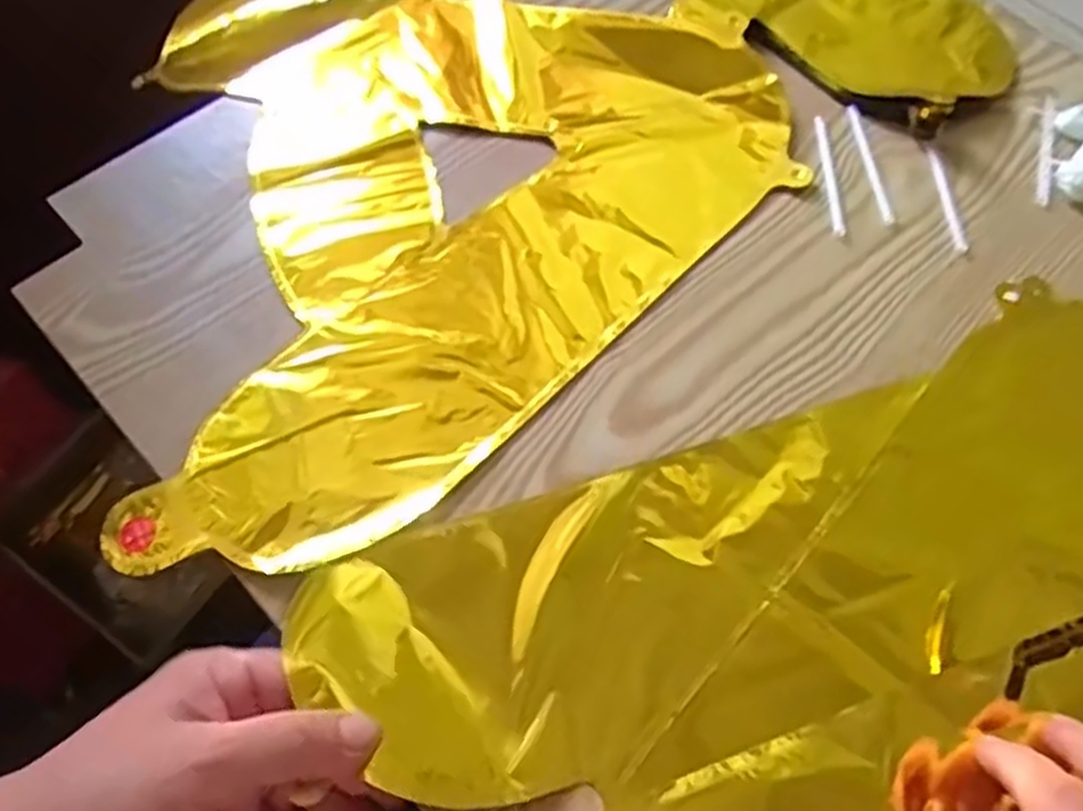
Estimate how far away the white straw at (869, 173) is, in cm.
44.4
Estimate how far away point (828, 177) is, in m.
0.439
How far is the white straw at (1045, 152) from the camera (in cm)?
44.3
